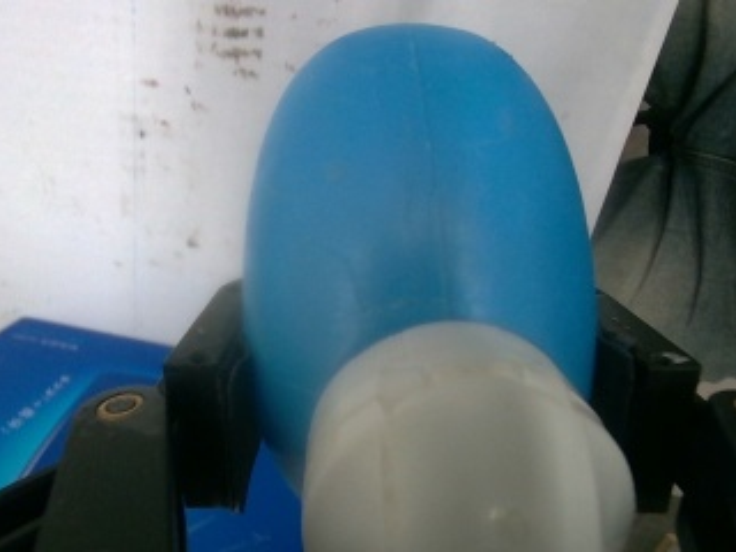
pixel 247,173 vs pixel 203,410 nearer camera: pixel 203,410
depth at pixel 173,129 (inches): 12.1
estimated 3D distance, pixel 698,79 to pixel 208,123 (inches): 14.8
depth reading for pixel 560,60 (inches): 11.2
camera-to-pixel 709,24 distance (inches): 14.2
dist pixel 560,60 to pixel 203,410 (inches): 11.3
